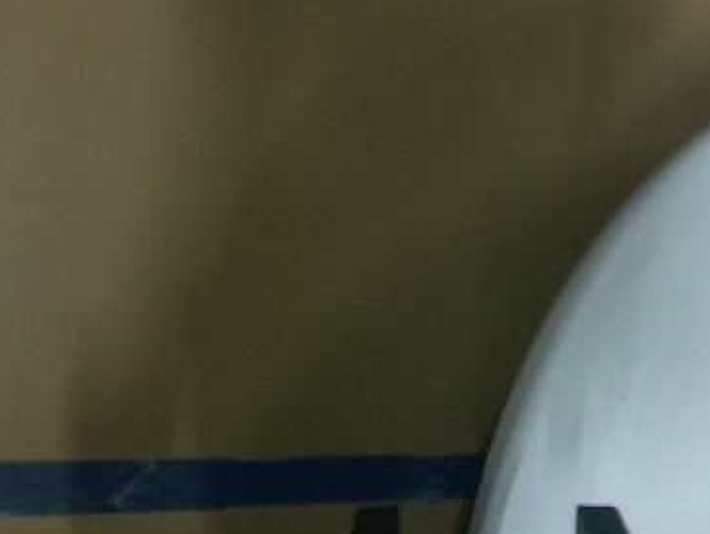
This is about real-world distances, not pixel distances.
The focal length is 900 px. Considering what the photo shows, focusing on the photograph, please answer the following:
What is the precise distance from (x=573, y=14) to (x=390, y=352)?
79 millimetres

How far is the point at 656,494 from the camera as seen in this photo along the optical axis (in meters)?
0.21

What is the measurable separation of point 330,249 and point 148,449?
5.0cm

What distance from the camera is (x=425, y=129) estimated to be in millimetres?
176

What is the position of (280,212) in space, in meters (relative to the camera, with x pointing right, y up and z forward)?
(-0.014, 0.010, 0.170)

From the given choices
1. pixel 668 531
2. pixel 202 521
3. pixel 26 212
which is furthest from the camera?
pixel 668 531

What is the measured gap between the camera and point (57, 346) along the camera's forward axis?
161 millimetres

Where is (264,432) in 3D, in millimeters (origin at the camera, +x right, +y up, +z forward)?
(-17, -32, 176)

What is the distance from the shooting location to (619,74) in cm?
18.9

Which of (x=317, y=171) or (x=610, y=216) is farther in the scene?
(x=610, y=216)

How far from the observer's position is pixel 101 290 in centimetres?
16.2

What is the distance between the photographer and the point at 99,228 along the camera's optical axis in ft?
0.53

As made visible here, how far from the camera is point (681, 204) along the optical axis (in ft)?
0.62

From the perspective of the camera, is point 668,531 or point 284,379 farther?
point 668,531

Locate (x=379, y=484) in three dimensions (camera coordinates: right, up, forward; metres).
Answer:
(0.005, -0.045, 0.187)

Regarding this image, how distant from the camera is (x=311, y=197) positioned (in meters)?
0.17

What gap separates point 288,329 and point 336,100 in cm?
4.5

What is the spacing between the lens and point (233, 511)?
0.18 meters

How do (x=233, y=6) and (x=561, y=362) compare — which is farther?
(x=561, y=362)

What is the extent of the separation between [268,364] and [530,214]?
6.2 cm

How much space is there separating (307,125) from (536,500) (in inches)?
3.68

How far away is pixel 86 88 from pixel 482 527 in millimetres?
114

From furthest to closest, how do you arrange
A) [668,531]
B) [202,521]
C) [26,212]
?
1. [668,531]
2. [202,521]
3. [26,212]
